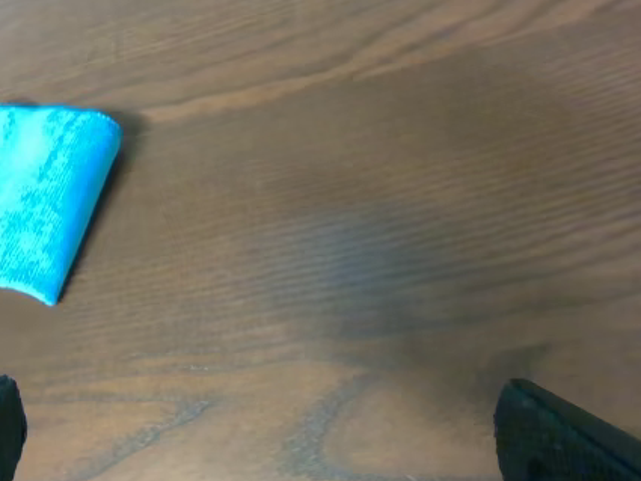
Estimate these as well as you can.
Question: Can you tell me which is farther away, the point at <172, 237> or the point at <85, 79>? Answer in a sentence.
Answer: Comparing the point at <85, 79> and the point at <172, 237>, the more distant object is the point at <85, 79>.

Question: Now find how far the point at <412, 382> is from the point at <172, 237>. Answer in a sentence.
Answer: In the real scene, the point at <172, 237> and the point at <412, 382> are separated by 15.5 cm, point to point.

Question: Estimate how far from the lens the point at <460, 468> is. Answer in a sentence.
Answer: The distance from the camera to the point at <460, 468> is 22.0 cm.

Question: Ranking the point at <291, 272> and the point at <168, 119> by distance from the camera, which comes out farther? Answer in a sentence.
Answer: Of the two, the point at <291, 272> and the point at <168, 119>, the farther is the point at <168, 119>.

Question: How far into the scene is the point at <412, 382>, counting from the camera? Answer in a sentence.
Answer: From where the picture was taken, the point at <412, 382> is about 23.6 cm away.

